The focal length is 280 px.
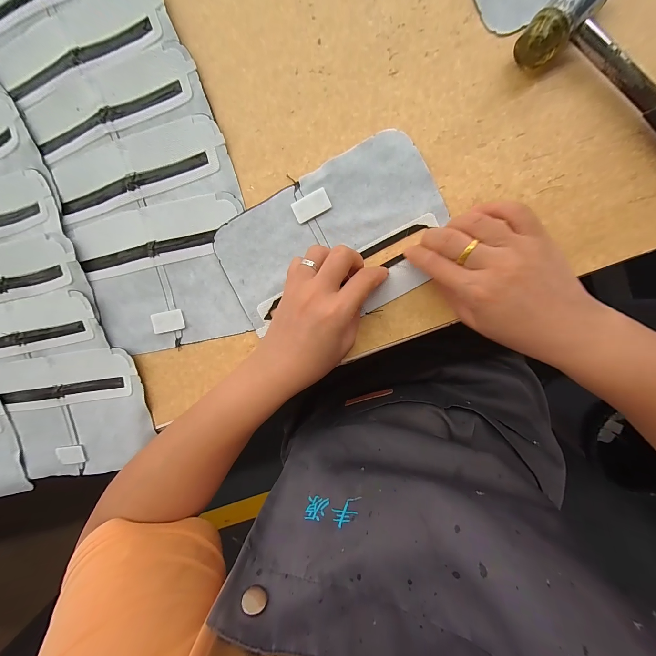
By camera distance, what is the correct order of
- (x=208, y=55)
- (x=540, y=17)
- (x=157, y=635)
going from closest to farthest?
(x=157, y=635)
(x=540, y=17)
(x=208, y=55)

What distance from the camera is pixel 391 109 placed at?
236 millimetres

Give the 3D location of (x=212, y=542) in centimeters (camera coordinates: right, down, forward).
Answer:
(-9.7, 18.1, 23.7)

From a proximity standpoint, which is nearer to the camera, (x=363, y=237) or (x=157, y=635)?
(x=157, y=635)

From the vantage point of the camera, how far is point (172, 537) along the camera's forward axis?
0.22m

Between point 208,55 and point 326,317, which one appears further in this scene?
point 208,55

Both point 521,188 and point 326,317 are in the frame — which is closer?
point 326,317

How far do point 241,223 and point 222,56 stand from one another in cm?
14.0

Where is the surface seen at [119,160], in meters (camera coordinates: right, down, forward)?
(-0.189, -0.152, 0.255)

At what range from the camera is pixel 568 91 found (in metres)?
0.22

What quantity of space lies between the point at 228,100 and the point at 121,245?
0.542 feet

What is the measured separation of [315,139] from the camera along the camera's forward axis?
0.24m

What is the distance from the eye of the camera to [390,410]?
0.35 m

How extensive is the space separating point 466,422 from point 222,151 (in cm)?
37.6

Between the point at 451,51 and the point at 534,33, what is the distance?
56mm

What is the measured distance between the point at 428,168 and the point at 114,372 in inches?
13.78

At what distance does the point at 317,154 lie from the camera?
24.7cm

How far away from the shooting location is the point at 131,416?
0.28 m

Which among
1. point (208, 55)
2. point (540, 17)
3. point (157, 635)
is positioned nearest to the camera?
point (157, 635)

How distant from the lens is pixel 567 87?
22.0cm

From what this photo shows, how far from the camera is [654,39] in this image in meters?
0.21

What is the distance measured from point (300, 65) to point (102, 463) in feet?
1.40

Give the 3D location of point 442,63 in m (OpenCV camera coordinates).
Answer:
(0.093, -0.215, 0.227)
